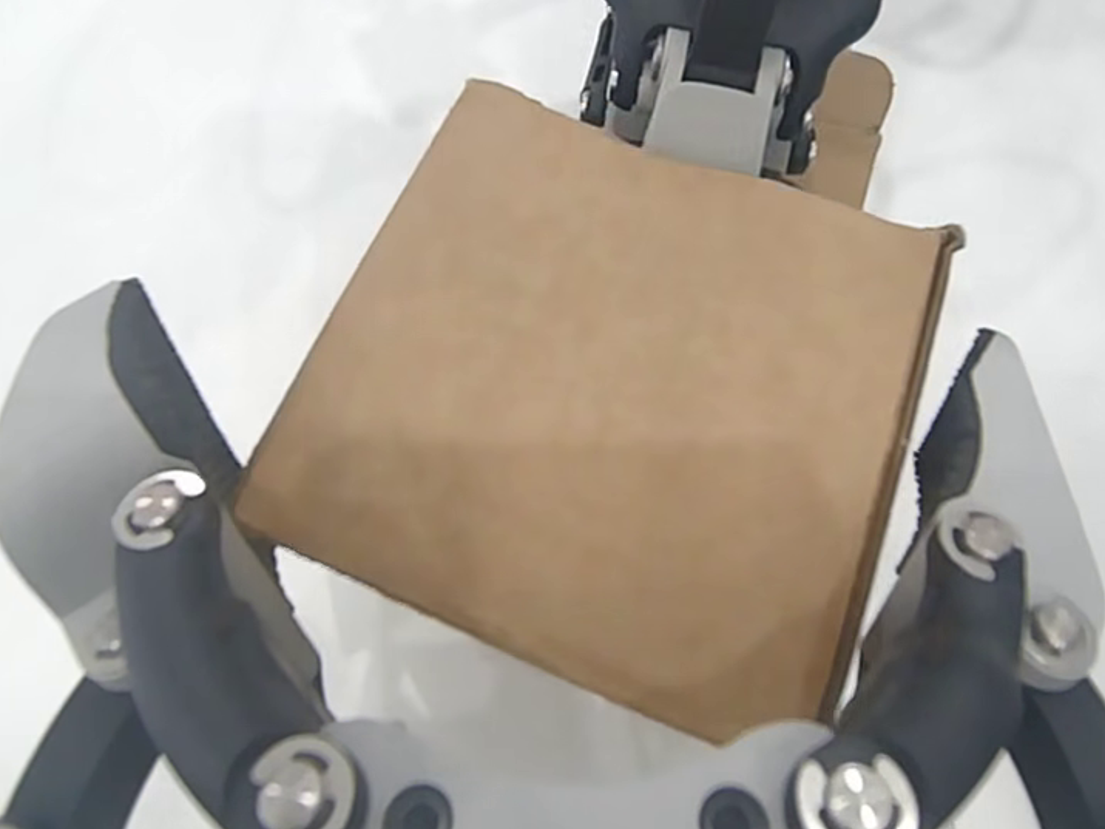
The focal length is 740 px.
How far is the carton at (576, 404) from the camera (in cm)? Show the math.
Real size ≈ 8.2 cm
Edges: (324, 326), (891, 503)
Size in the image = sqrt((891 - 324)^2 + (503 - 326)^2) = 594 px
Depth = focal length * real size / size in the image = 740 * 8.2 / 594 = 10.2 cm
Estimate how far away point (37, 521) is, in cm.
7.6
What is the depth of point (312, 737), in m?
0.061
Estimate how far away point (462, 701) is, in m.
0.157
